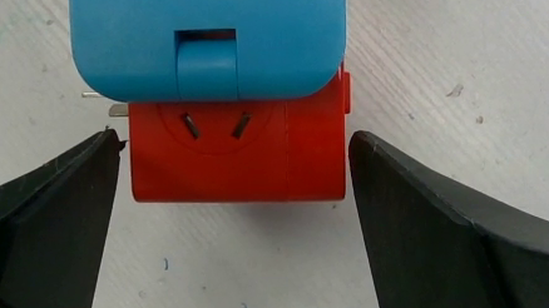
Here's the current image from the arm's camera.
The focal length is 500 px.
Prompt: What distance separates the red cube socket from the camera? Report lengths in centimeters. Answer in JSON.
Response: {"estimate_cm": 13.4}

